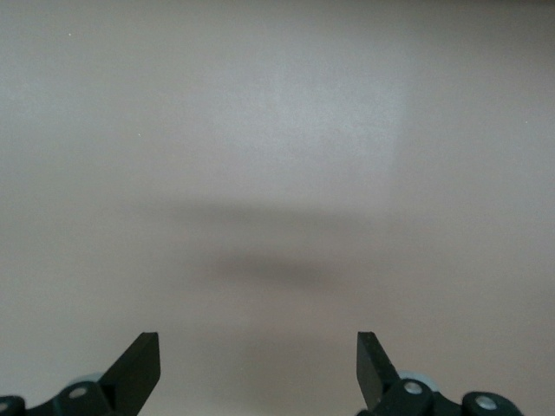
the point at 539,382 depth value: 54.7 centimetres.
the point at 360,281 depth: 52.9 centimetres.
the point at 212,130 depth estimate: 49.9 centimetres.
